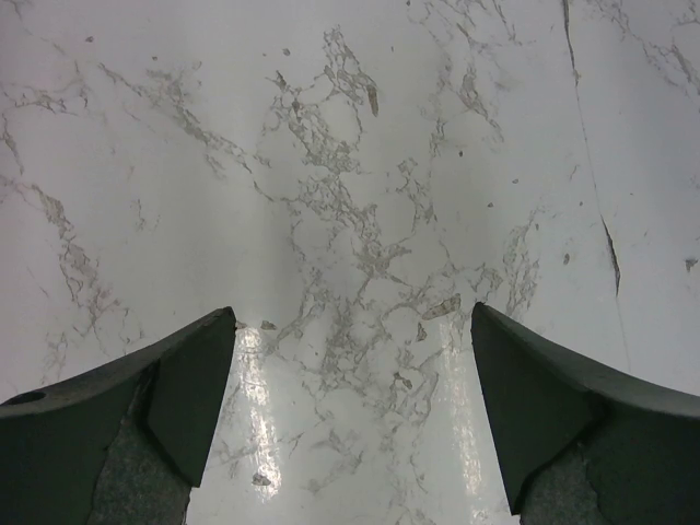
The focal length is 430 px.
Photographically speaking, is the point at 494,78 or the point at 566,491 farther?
the point at 494,78

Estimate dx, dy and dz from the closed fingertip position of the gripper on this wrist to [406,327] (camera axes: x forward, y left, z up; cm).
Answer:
(11.1, -3.2, -2.0)

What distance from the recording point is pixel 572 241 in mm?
271

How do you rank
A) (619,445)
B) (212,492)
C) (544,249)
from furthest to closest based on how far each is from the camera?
1. (544,249)
2. (212,492)
3. (619,445)

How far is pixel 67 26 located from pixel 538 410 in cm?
32.0

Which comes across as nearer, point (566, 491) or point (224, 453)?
point (566, 491)

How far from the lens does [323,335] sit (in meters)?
0.256

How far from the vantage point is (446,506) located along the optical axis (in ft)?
0.840

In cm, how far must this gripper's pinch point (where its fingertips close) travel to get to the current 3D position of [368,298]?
11.1

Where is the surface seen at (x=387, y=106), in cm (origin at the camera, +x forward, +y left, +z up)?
(26.7, -2.0, 9.8)

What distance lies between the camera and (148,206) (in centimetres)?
25.3

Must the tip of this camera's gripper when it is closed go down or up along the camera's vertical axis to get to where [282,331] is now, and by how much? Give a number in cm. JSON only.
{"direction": "down", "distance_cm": 2.2}

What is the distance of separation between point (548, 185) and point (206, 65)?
0.226m

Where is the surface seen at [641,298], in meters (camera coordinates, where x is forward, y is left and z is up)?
(0.273, -0.183, -0.022)

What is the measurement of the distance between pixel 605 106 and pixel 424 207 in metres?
0.139

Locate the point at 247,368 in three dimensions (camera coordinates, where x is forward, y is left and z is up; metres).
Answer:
(0.252, 0.064, -0.061)

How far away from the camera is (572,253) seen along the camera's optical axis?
0.271 meters

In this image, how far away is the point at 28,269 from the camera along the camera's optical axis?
0.246 meters

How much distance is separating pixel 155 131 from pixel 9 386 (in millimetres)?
169

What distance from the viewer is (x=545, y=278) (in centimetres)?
26.9

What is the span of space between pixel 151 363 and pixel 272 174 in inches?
7.20

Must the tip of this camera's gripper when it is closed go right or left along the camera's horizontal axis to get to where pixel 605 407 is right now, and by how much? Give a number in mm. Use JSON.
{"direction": "right", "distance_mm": 42}

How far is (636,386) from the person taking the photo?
79 mm

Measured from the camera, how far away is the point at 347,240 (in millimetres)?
261

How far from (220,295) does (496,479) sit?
200mm

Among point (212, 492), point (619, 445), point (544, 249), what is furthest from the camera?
point (544, 249)

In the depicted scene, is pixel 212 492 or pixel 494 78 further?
pixel 494 78
